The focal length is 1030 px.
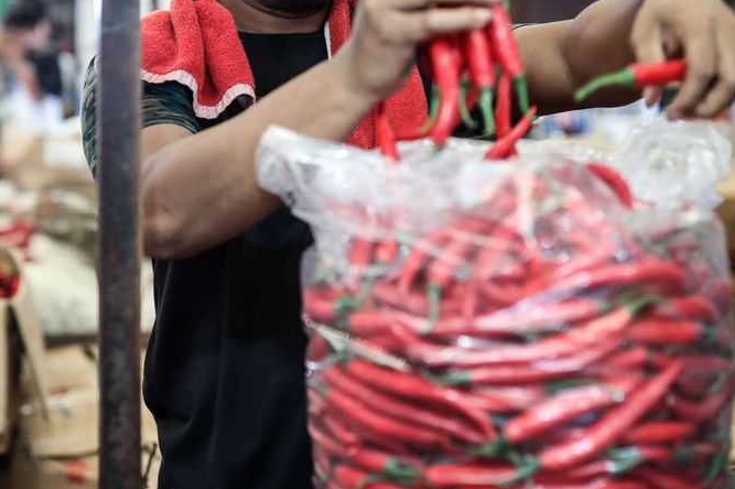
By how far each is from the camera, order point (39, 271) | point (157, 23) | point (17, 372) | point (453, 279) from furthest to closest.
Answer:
1. point (39, 271)
2. point (17, 372)
3. point (157, 23)
4. point (453, 279)

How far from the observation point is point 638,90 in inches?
61.6

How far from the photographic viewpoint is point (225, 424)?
1621 mm

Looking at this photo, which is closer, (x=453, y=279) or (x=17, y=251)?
(x=453, y=279)

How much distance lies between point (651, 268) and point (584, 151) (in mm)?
379

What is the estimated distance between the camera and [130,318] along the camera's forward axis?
1.14 m

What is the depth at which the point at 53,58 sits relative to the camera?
11.2 m

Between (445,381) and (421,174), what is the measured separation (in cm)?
22

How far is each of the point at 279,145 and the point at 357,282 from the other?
181 mm

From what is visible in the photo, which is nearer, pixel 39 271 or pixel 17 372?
pixel 17 372

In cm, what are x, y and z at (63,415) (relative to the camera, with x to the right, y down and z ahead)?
(-107, 60, 357)

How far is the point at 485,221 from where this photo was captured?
1048mm

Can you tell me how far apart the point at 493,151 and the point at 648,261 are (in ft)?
0.72

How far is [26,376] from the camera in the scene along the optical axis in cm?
369

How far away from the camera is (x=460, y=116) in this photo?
1.22 meters

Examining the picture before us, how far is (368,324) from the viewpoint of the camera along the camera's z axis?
3.48ft

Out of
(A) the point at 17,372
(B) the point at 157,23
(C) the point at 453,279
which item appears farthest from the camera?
(A) the point at 17,372

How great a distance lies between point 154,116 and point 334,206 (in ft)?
1.64

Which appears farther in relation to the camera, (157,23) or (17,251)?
(17,251)

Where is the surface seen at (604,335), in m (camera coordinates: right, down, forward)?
(0.23, 0.09, 1.02)

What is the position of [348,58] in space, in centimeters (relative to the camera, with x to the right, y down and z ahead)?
(-2, -21, 114)

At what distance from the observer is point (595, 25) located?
1.59 m

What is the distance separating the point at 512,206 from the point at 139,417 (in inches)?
18.9
